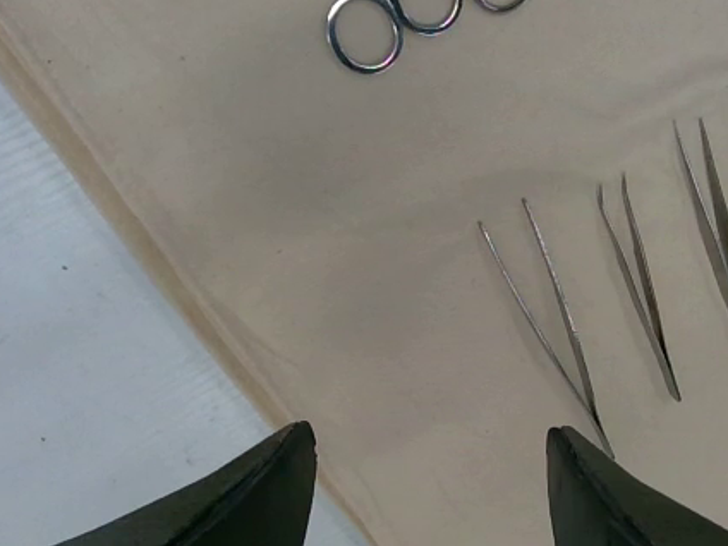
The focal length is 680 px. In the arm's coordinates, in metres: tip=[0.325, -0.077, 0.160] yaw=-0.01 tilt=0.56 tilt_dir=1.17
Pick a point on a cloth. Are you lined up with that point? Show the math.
Cloth: at (299, 198)
Going straight down, the gripper lands at: (368, 279)
Error right in the image ≈ -0.025 m
Error up in the image ≈ 0.034 m
Image right, in the arm's axes = (cos(yaw), sin(yaw)) = (cos(-0.01), sin(-0.01)) = (1.000, -0.010)
Image up, in the arm's axes = (-sin(yaw), cos(yaw)) = (0.010, 1.000)
Move = error right * image right + error up * image up = -0.025 * (1.000, -0.010) + 0.034 * (0.010, 1.000) = (-0.025, 0.034) m
Target = tip + move = (0.325, -0.077) + (-0.025, 0.034) = (0.300, -0.043) m
Length of the move = sqrt((-0.025)^2 + 0.034^2) = 0.042 m
Lined up (within 0.02 m)? 0.042 >= 0.02, so no
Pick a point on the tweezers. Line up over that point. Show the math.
Tweezers: at (586, 395)
Going straight down, the gripper lands at: (368, 279)
Error right in the image ≈ 0.103 m
Error up in the image ≈ -0.064 m
Image right, in the arm's axes = (cos(yaw), sin(yaw)) = (cos(-0.01), sin(-0.01)) = (1.000, -0.010)
Image up, in the arm's axes = (-sin(yaw), cos(yaw)) = (0.010, 1.000)
Move = error right * image right + error up * image up = 0.103 * (1.000, -0.010) + (-0.064) * (0.010, 1.000) = (0.102, -0.065) m
Target = tip + move = (0.325, -0.077) + (0.102, -0.065) = (0.427, -0.142) m
Length of the move = sqrt(0.102^2 + (-0.065)^2) = 0.121 m
Already lined up (within 0.02 m)? 0.121 >= 0.02, so no
